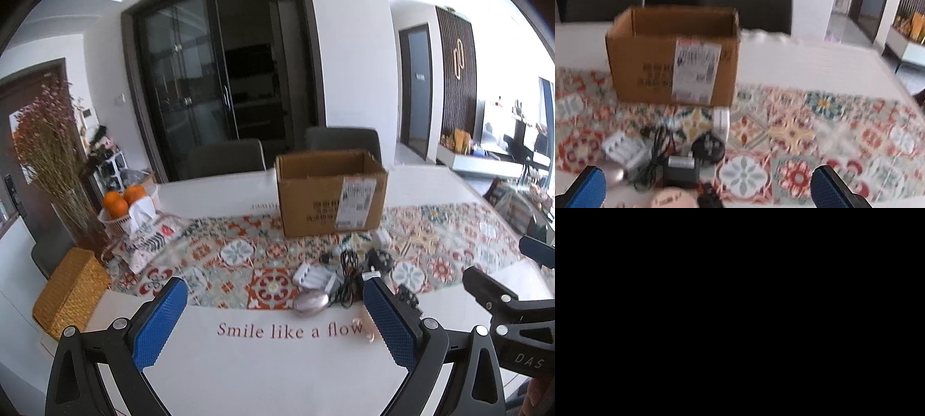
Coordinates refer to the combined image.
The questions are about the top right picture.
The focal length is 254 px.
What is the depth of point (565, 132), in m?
0.432
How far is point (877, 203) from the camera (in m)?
0.325
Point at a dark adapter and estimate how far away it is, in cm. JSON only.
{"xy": [680, 168], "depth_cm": 35.2}
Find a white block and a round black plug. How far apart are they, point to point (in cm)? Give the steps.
White block: at (722, 121), depth ≈ 41.1 cm
Round black plug: at (709, 148), depth ≈ 38.9 cm
Gap in the image plane ≈ 4.5 cm
Depth gap = 41.1 - 38.9 = 2.2 cm
Distance = sqrt(gap in the image plane^2 + depth gap^2) = sqrt(4.5^2 + 2.2^2) = 5.0 cm
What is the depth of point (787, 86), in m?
0.569
